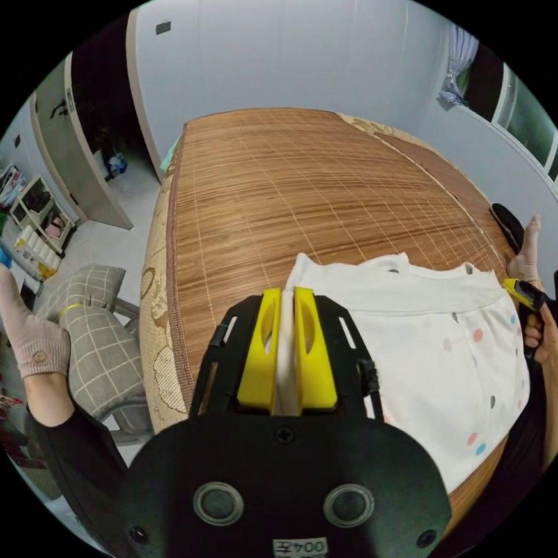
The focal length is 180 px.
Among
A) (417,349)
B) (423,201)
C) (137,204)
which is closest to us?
(417,349)

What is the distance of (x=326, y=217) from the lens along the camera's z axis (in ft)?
1.015

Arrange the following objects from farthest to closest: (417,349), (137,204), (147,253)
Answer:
(137,204), (147,253), (417,349)

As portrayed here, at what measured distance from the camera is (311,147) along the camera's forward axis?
1.626ft

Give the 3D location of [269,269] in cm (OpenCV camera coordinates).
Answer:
(-1.3, -1.3, 24.5)

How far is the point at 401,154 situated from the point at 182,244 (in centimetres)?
97.1

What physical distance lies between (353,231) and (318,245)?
82mm

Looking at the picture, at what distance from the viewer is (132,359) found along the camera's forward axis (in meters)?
0.256

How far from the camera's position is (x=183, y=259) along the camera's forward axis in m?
0.245

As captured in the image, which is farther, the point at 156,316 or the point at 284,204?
the point at 284,204

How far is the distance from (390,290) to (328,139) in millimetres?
661

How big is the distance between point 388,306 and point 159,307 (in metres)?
0.309

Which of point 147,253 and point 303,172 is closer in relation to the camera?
point 147,253

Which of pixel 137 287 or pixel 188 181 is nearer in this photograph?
pixel 188 181

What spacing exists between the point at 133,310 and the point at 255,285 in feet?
1.894

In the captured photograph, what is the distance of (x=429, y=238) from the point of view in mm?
318

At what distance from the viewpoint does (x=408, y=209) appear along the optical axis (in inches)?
14.29

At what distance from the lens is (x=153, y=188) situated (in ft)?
4.941

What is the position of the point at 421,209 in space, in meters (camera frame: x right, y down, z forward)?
(0.378, -0.196, 0.376)

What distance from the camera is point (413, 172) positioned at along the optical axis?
513 millimetres

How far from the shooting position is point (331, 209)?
0.324 meters

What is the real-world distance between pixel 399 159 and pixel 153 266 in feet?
3.010

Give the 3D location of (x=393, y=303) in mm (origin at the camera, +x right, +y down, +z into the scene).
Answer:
(157, 32, 217)
